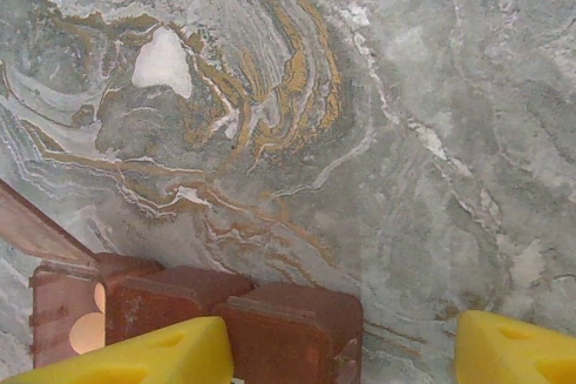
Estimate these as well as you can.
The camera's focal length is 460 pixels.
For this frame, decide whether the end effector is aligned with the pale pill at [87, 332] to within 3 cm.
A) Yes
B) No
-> B)
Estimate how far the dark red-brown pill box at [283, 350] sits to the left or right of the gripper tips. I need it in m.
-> left 0.012 m
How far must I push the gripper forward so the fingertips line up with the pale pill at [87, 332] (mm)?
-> 14 mm
